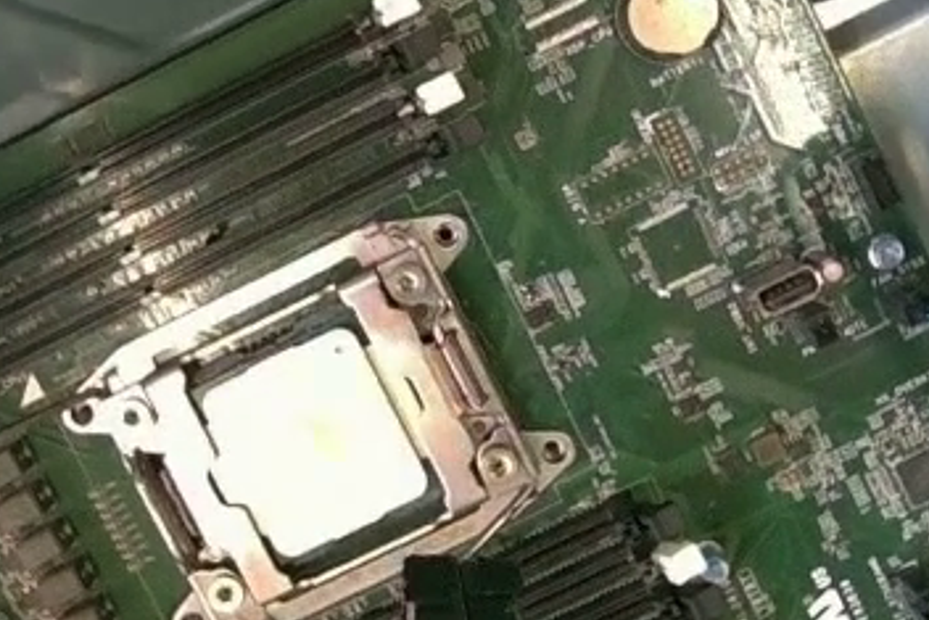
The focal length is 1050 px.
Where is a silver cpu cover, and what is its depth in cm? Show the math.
Pixel: (312, 431)
Edges: (154, 514), (479, 356)
Size in the image = √((479 − 154)² + (514 − 356)²) = 361 px
Real size ≈ 8.2 cm
Depth = focal length × real size ÷ size in the image = 1050 × 8.2 ÷ 361 = 23.9 cm
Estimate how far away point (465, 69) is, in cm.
23.5
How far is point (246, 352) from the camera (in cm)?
23.7
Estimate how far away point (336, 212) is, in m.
0.237
